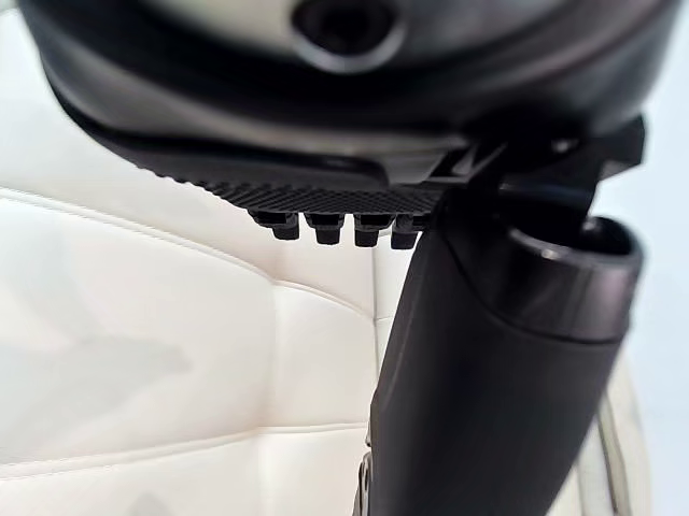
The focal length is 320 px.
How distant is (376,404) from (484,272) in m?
0.040

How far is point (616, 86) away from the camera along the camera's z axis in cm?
4.2

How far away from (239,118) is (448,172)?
0.029m

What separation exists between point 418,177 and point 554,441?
46mm

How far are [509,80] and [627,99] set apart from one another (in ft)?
0.067

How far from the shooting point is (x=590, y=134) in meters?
0.045

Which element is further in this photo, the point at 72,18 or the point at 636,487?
the point at 636,487

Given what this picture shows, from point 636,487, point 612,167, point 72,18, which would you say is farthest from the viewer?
point 636,487

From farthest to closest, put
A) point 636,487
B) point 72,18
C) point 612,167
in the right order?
point 636,487 > point 612,167 > point 72,18

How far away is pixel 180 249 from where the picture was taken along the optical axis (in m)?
0.345

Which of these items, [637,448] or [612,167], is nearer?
[612,167]

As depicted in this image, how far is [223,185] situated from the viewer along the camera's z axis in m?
0.053

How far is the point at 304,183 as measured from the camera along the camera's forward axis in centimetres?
4.9

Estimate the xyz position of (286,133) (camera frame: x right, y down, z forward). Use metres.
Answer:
(-0.009, -0.018, 0.041)

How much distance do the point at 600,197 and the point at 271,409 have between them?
623mm

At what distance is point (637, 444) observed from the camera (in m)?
0.484

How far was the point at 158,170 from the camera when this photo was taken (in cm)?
5.0

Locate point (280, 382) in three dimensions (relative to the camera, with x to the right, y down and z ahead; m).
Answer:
(-0.098, 0.136, 0.407)

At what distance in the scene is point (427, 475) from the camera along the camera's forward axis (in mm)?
57

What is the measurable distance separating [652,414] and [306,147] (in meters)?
0.669

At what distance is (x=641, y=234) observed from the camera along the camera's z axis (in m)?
0.519

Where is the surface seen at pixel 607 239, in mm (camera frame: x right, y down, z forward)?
(37, -5, 48)

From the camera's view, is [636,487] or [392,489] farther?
[636,487]
